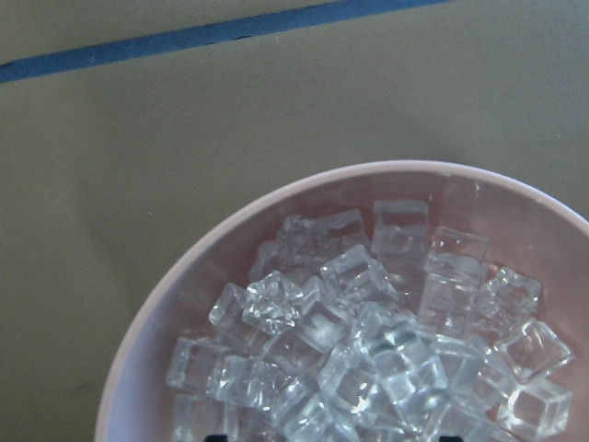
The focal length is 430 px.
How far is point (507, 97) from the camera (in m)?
0.23
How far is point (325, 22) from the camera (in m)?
0.22
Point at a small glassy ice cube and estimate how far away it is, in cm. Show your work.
Position in the image: (195, 358)
Edges: (188, 390), (205, 338)
Size in the image = sqrt((205 - 188)^2 + (390 - 338)^2) = 55 px
Real size ≈ 2.3 cm
Distance = focal length * real size / size in the image = 430 * 2.3 / 55 = 18.0 cm
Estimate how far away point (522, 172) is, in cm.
23.7
